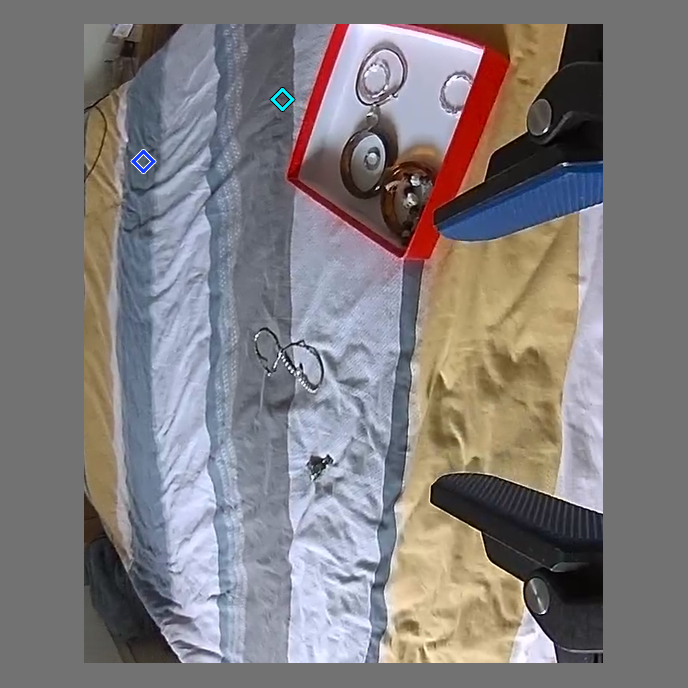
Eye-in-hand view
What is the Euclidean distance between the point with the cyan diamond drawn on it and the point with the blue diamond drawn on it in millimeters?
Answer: 697 mm
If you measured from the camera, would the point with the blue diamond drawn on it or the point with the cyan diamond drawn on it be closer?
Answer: The point with the cyan diamond drawn on it
